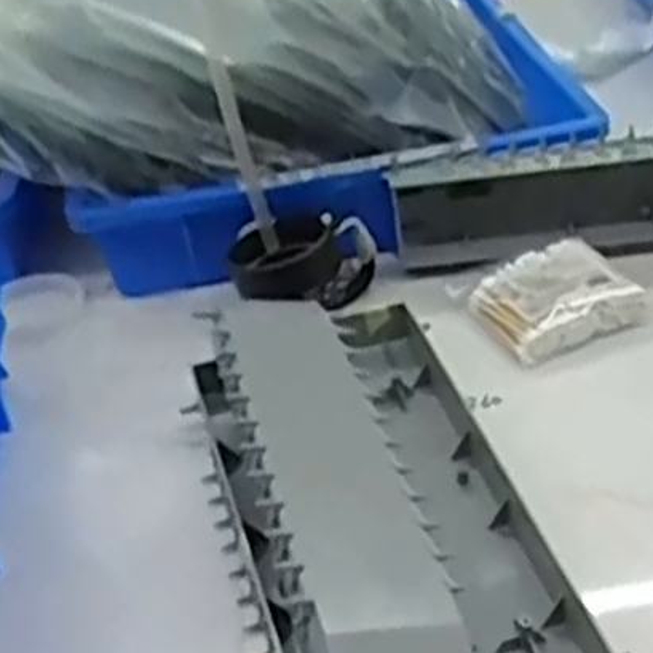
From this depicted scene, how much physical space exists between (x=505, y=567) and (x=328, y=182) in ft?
1.113

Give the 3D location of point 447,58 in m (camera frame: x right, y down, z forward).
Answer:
(0.089, -0.188, 0.818)

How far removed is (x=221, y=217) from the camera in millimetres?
760

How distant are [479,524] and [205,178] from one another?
0.333 metres

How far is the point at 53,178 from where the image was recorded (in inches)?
28.89

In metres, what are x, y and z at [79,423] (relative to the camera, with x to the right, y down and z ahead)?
(-0.139, 0.057, 0.655)

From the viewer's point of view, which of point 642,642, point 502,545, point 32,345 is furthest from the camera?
point 32,345

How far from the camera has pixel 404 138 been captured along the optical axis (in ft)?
2.680

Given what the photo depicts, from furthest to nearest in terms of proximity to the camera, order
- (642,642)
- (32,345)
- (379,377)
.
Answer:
(32,345) → (379,377) → (642,642)

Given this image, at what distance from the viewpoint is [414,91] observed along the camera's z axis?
2.700 ft

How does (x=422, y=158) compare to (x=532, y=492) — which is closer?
(x=532, y=492)

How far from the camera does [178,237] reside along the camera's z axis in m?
0.771

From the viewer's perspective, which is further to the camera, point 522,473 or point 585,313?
point 585,313

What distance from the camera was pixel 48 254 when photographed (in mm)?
840

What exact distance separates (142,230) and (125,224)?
1.2 cm

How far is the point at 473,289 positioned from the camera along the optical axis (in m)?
0.719

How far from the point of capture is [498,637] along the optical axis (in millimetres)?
478

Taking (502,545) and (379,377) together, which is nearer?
(502,545)

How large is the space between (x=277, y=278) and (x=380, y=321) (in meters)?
0.072

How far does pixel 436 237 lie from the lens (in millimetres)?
782

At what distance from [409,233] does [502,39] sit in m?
0.275

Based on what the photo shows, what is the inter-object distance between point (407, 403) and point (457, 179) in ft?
0.574

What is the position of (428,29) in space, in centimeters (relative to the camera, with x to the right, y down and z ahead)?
(7.4, -20.5, 80.9)
